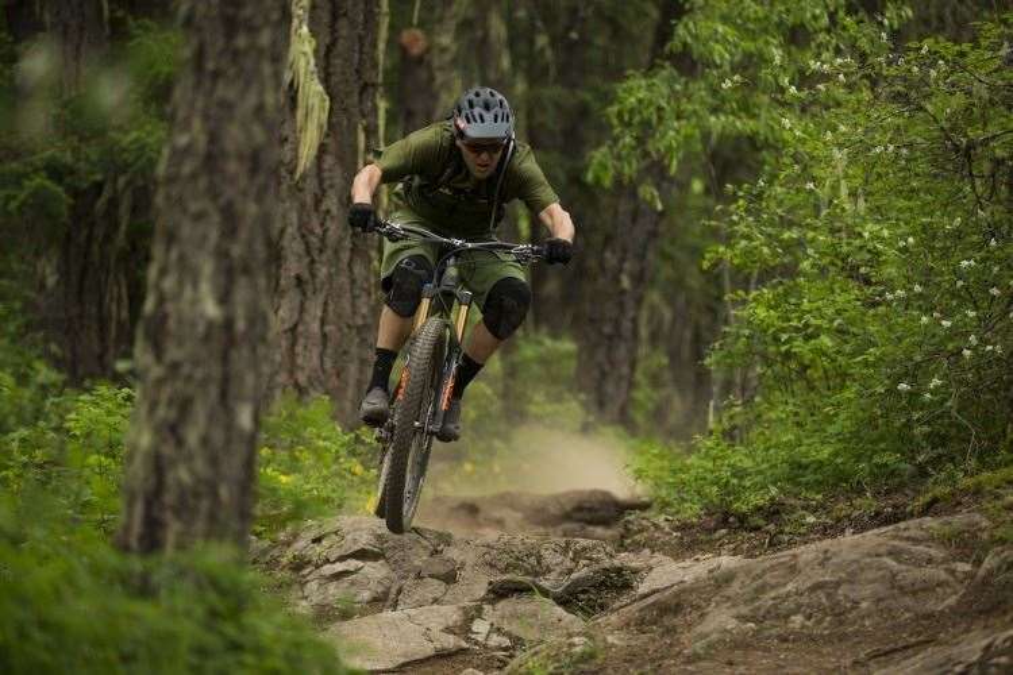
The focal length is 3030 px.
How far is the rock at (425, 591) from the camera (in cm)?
1664.1
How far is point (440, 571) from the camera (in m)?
17.219
